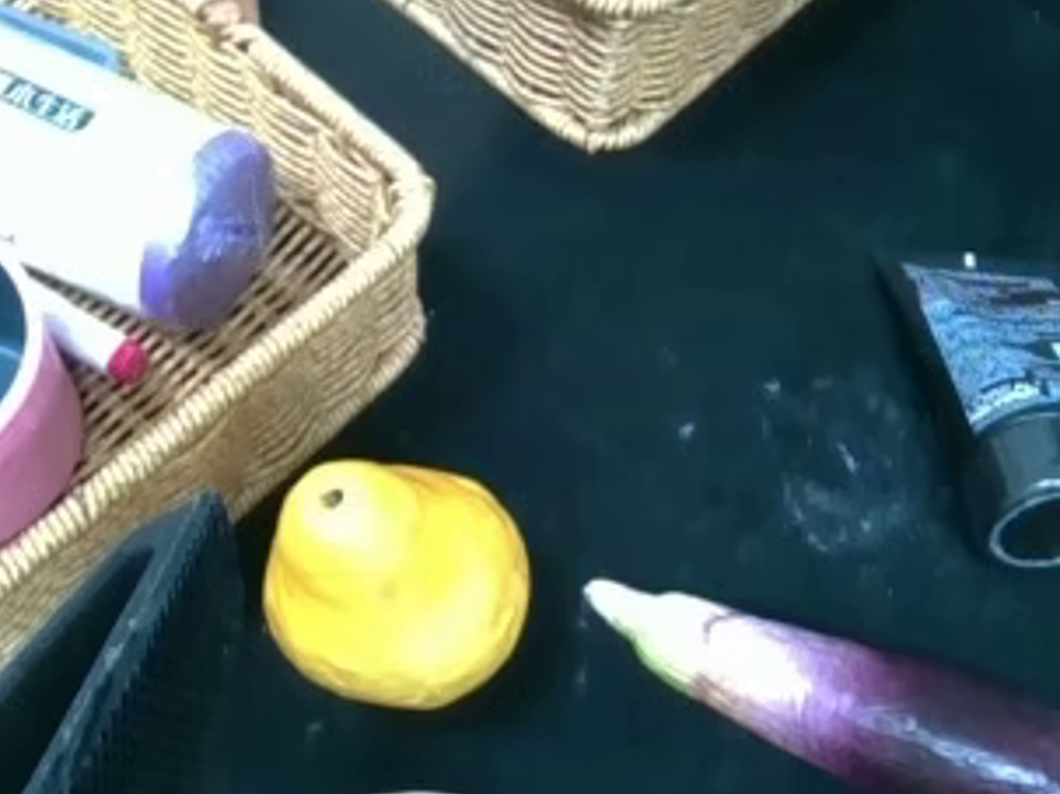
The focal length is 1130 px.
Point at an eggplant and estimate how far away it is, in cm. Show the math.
Position in the image: (900, 725)
Edges: (840, 778), (892, 656)
Span in pixels = √((892 - 840)² + (778 - 656)²) = 133 px
True span ≈ 3.8 cm
Depth = focal length · true span / span in pixels = 1130 · 3.8 / 133 = 32.3 cm
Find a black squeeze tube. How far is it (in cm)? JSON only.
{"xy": [998, 344], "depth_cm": 37.6}
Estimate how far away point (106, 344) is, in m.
0.341
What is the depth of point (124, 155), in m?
0.318
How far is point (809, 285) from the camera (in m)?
0.415
